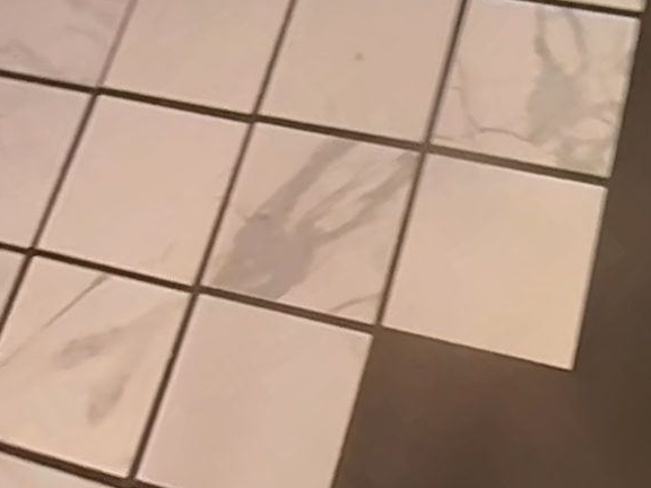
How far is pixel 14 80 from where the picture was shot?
152.3 cm

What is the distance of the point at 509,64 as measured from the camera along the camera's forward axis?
1246mm

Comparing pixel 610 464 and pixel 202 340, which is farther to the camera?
pixel 202 340

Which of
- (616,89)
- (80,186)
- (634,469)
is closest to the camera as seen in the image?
(634,469)

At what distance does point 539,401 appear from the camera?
1.09 metres

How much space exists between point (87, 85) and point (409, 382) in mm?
852

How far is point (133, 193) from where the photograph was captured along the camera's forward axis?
1.45m

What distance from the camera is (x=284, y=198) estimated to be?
127.0 cm

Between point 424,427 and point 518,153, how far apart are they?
47.9 cm

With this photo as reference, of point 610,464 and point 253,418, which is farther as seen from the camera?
point 253,418

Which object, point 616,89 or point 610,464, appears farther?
point 616,89

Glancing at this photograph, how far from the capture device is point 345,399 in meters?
1.17

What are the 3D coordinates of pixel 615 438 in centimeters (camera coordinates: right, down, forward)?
(44.7, 30.2, 107.3)

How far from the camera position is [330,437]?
3.854 feet

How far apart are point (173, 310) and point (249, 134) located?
340 mm

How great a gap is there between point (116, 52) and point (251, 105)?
35.7 centimetres

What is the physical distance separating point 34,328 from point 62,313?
0.198 feet

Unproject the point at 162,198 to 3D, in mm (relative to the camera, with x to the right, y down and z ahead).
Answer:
(-302, -88, 1449)

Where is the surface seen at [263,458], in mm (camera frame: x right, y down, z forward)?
(-92, 341, 1195)

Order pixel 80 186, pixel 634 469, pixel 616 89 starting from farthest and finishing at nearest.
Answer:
pixel 80 186 → pixel 616 89 → pixel 634 469

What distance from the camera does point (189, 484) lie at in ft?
4.00

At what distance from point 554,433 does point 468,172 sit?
17.69 inches

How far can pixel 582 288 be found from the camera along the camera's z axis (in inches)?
44.15
